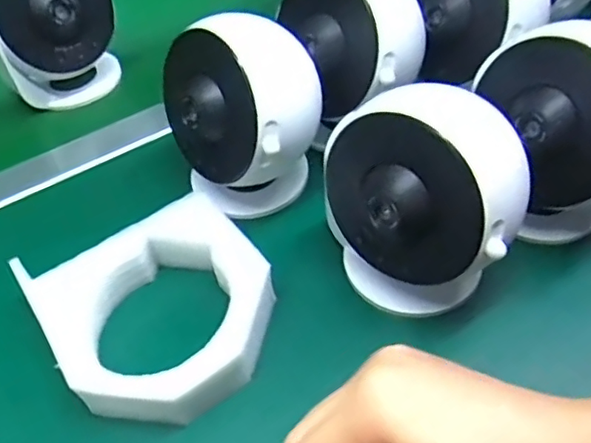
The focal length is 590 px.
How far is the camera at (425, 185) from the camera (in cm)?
33.0
